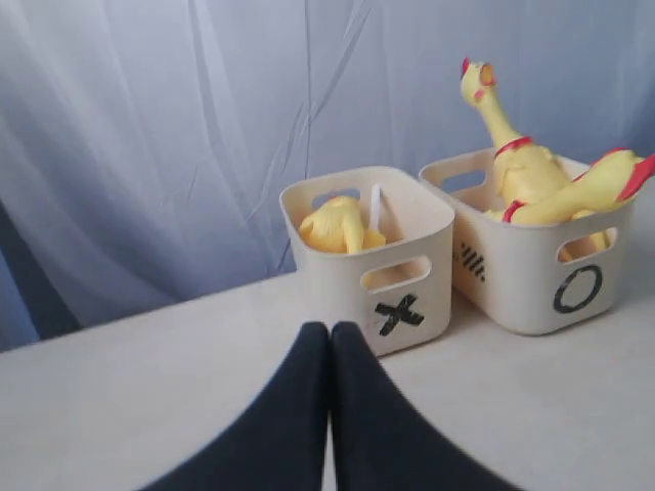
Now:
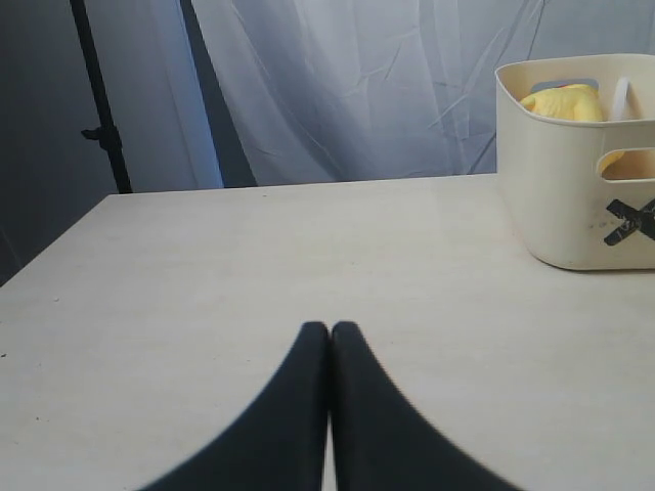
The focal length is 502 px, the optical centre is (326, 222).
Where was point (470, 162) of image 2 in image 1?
[278, 255]
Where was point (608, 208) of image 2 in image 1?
[376, 310]
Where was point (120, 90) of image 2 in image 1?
out of view
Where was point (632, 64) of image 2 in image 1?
[379, 176]
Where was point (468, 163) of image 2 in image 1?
[277, 256]
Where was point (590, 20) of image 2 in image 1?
[346, 134]
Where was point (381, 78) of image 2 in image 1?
[184, 196]
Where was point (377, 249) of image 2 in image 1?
[205, 376]
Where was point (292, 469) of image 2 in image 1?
on the gripper
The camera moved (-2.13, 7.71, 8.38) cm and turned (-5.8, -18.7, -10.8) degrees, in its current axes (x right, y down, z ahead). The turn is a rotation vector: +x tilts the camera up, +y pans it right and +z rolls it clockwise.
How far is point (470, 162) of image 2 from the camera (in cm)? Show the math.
In image 1: (278, 255)
Lens distortion: small
Corrected for the turn = (278, 255) rotated by (5.8, 18.7, 10.8) degrees = (443, 210)
Shift in y = 210 - 162 = 48 px
Pixels from centre = 210 - 222 = -12 px
Depth = (focal length · move down - pixels from centre · move ahead) / shift = (502 · 7.71 - (-12) · 8.38) / 48 = (3870.42 - (-100.56)) / 48 = 3970.98 / 48 = 82.7 cm
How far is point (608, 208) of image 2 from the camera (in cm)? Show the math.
In image 1: (376, 310)
Lens distortion: small
Corrected for the turn = (376, 310) rotated by (5.8, 18.7, 10.8) degrees = (536, 288)
Shift in y = 288 - 208 = 80 px
Pixels from centre = 288 - 222 = 66 px
Depth = (focal length · move down - pixels from centre · move ahead) / shift = (502 · 7.71 - 66 · 8.38) / 80 = (3870.42 - 553.08) / 80 = 3317.34 / 80 = 41.5 cm
